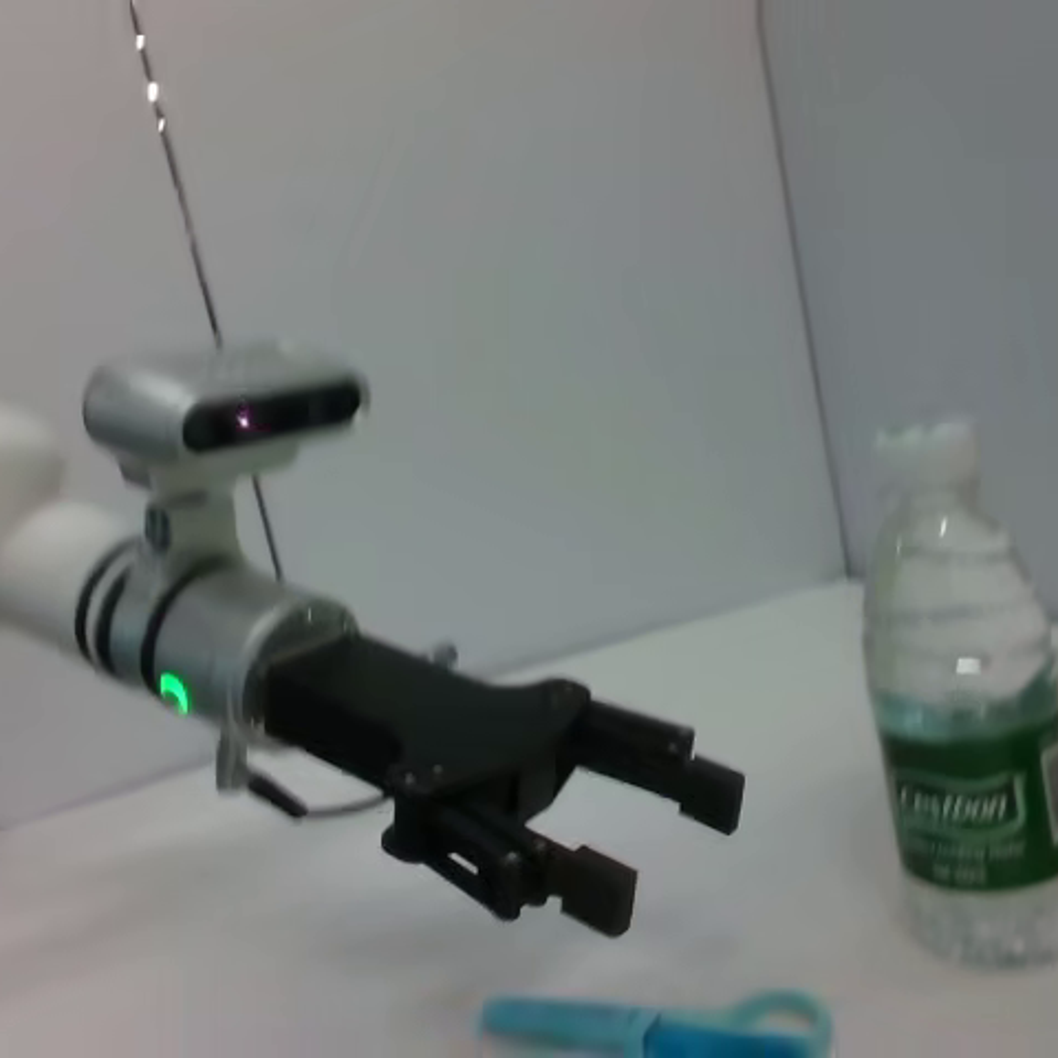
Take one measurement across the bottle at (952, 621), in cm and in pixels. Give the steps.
True size: about 17.5 cm
Opposite edges: (919, 429), (1013, 965)
Size in the image = sqrt((1013 - 919)^2 + (965 - 429)^2) = 544 px
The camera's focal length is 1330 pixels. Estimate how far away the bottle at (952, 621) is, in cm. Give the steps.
Depth = focal length * true size / size in the image = 1330 * 17.5 / 544 = 42.8 cm
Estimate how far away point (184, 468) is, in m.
0.436
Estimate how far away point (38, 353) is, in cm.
77.6
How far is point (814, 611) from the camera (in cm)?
90.9
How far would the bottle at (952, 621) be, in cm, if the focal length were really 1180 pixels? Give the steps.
Depth = focal length * true size / size in the image = 1180 * 17.5 / 544 = 38.0 cm
